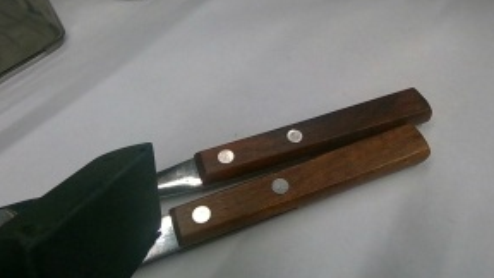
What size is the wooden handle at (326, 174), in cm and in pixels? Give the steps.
True size ≈ 9.8 cm
Opposite edges: (176, 229), (424, 139)
Apparent size = √((424 - 176)² + (229 - 139)²) = 264 px
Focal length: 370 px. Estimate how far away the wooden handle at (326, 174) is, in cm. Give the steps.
Distance = focal length × true size / apparent size = 370 × 9.8 / 264 = 13.7 cm
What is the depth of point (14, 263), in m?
0.052
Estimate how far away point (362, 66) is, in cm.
18.6
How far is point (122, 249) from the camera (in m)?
0.074
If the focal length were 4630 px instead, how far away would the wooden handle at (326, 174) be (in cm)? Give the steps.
Distance = focal length × true size / apparent size = 4630 × 9.8 / 264 = 171.9 cm
